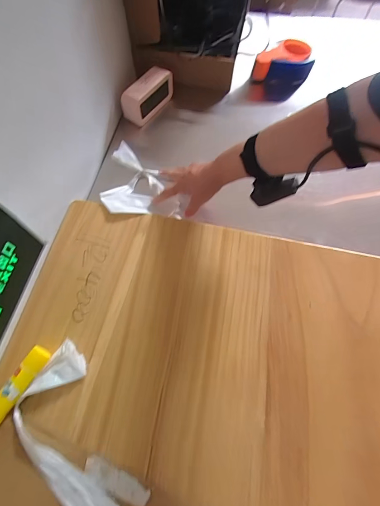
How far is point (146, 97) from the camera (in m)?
0.715
